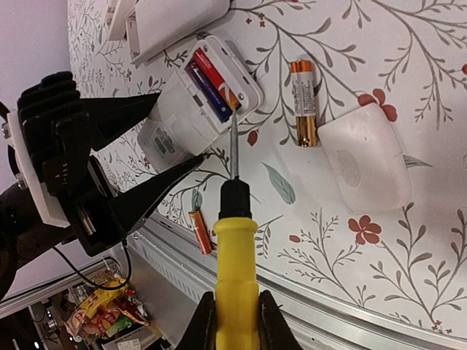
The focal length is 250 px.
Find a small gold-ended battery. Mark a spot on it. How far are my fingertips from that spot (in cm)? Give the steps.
Where the fingertips would meet: pixel (238, 301), depth: about 9.3 cm
Small gold-ended battery: pixel (300, 68), depth: about 10.8 cm
Forward = object depth - fingertip depth = 10.8 - 9.3 = 1.5 cm
Right of the fingertips: about 3.0 cm
Down from the fingertips: about -10.2 cm
Straight-line distance = sqrt(forward^2 + right^2 + down^2) = sqrt(1.5^2 + 3.0^2 + (-10.2)^2) = 10.7 cm
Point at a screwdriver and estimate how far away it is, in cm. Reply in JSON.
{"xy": [237, 289], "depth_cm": 8.3}
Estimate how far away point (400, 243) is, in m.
0.104
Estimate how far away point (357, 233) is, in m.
0.121
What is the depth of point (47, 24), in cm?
43.5
